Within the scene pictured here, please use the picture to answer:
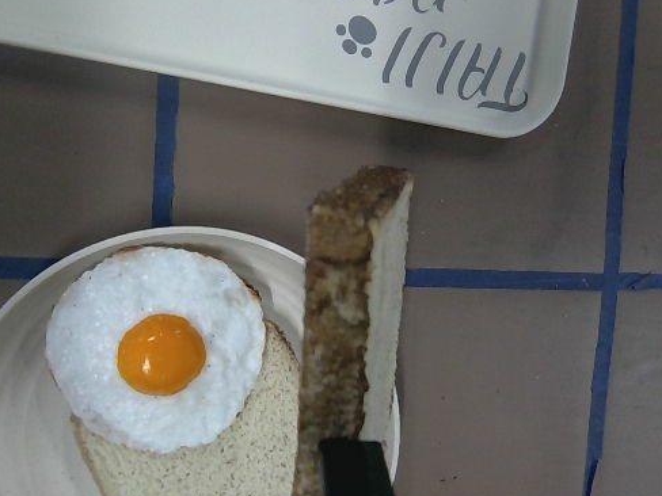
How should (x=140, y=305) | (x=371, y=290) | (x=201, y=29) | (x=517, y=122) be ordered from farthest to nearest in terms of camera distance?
1. (x=517, y=122)
2. (x=201, y=29)
3. (x=140, y=305)
4. (x=371, y=290)

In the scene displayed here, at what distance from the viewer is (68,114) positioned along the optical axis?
276mm

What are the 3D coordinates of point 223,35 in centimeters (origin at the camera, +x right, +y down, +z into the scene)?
(-5.0, -9.8, 28.9)

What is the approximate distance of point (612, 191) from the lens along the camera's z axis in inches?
13.88

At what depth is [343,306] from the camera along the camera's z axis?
0.15 m

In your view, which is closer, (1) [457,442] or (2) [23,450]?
(2) [23,450]

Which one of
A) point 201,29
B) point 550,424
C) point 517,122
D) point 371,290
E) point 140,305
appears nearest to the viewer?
point 371,290

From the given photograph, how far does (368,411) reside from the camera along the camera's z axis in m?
0.16

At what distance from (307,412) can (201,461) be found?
14.5cm

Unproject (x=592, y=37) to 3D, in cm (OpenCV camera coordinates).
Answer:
(13.9, -11.2, 34.2)

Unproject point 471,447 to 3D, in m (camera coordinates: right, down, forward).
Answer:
(0.075, 0.107, 0.341)

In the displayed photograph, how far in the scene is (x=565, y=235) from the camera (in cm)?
34.7

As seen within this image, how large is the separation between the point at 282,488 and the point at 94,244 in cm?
14.1

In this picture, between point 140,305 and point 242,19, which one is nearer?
point 140,305

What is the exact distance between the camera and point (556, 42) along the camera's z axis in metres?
0.33

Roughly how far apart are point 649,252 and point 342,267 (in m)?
0.28

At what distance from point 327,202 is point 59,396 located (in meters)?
0.19

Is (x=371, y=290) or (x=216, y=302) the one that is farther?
(x=216, y=302)

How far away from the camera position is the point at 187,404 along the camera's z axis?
0.27 m

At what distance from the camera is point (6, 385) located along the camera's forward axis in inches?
10.40

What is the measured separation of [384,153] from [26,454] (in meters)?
0.22

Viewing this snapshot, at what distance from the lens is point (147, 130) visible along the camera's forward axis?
0.937 ft

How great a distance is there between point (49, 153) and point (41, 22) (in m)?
0.06
